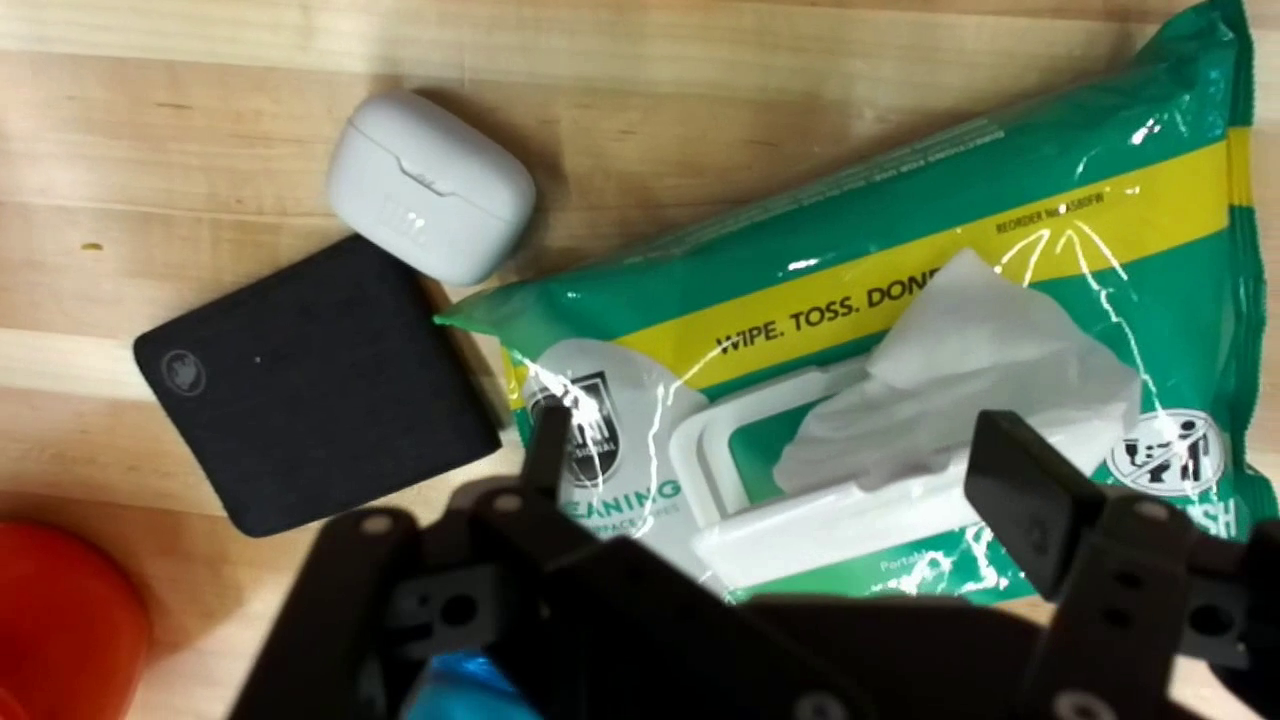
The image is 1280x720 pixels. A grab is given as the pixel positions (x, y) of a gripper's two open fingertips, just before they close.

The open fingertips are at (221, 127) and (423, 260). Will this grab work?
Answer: No

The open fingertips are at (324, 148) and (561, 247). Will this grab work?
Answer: Yes

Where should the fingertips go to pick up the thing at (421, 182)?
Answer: [[403, 270], [493, 94]]

